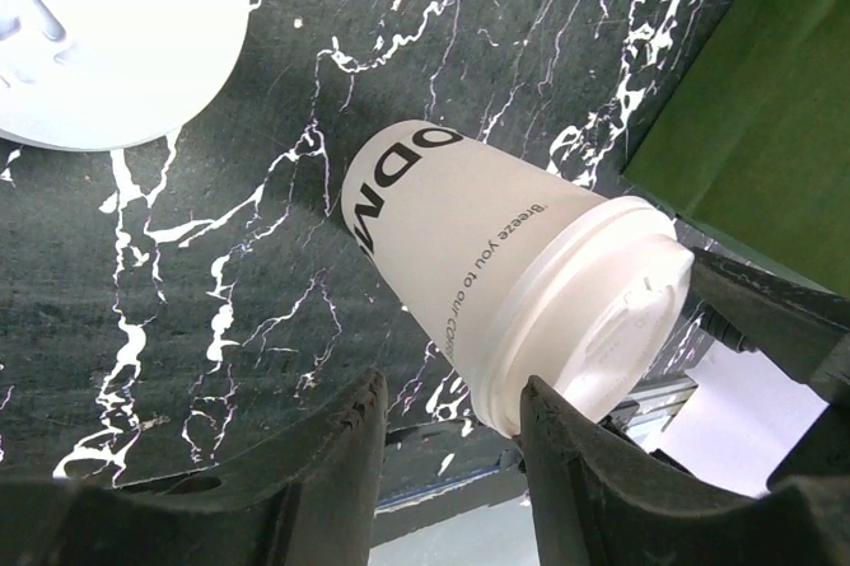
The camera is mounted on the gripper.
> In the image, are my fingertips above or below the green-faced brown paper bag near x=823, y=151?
below
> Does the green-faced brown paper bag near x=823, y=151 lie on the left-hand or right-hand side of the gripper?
right
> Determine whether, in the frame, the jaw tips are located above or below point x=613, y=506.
above
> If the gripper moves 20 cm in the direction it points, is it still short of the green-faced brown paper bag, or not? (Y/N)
N
